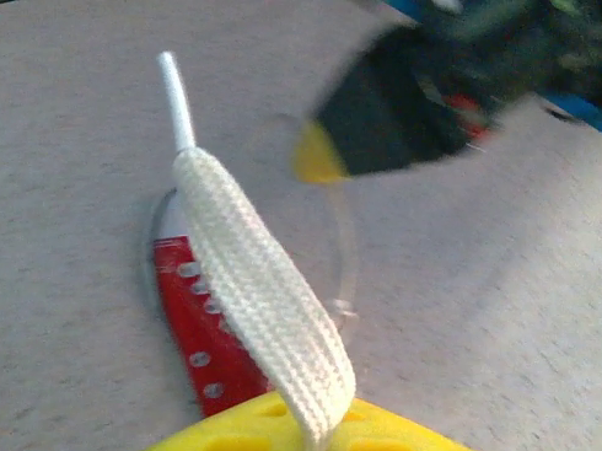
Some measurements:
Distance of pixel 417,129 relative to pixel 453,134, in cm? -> 2.6 cm
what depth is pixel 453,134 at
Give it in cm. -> 19.2 cm
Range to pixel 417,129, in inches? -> 8.5 in
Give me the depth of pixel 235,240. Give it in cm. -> 6.0 cm
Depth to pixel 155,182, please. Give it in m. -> 0.384 m
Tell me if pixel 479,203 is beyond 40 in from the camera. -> no
